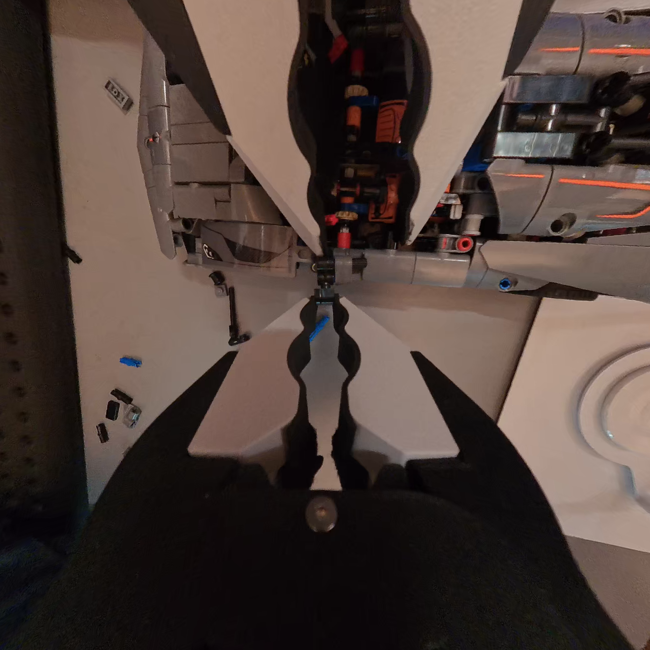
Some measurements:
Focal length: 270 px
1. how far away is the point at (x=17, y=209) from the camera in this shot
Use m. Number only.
0.176
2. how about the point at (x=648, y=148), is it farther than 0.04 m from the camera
Yes
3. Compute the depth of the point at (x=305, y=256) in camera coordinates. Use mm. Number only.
135
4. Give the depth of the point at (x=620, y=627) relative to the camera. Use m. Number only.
0.225
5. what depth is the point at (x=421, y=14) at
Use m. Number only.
0.060
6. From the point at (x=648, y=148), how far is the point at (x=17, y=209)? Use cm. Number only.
31.5
